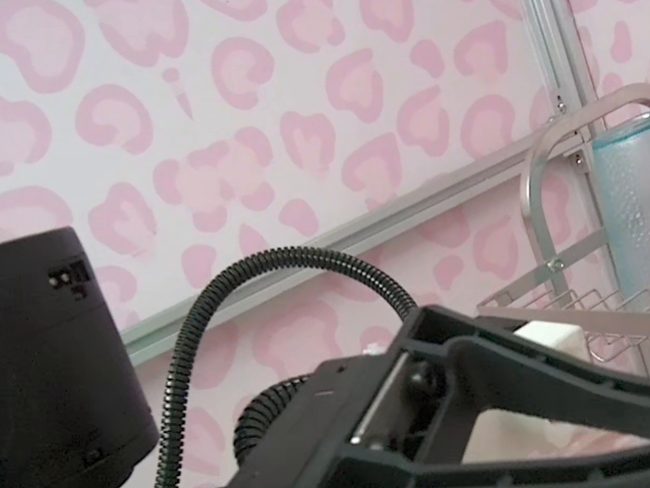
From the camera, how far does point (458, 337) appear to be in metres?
0.142

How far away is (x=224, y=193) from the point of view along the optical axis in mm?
678

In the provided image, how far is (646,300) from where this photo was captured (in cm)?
42.2

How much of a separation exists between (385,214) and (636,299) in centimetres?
28.8

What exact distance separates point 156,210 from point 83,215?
0.189ft

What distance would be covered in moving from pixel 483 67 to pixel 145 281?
1.306ft

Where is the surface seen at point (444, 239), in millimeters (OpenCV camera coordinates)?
(131, -2, 725)

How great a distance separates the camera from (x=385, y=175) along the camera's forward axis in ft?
2.343

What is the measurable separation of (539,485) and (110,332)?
12.7 centimetres

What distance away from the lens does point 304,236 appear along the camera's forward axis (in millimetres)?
692

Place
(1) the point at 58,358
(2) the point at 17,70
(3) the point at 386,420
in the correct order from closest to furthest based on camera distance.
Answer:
(3) the point at 386,420, (1) the point at 58,358, (2) the point at 17,70

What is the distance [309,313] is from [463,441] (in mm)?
566

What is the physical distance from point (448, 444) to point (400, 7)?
0.653 m

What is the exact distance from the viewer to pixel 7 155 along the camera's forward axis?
642 millimetres

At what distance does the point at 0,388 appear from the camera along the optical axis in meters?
0.164

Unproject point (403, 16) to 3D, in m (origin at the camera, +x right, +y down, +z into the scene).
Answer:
(0.086, -0.207, 0.725)

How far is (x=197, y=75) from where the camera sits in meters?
0.680

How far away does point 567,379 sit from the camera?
0.122m

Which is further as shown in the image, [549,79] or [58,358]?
[549,79]

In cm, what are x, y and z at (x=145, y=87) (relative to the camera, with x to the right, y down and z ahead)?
(-14.5, -11.8, 66.9)

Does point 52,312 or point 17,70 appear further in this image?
point 17,70

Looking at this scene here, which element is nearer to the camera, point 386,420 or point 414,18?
point 386,420

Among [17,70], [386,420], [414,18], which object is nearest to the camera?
[386,420]
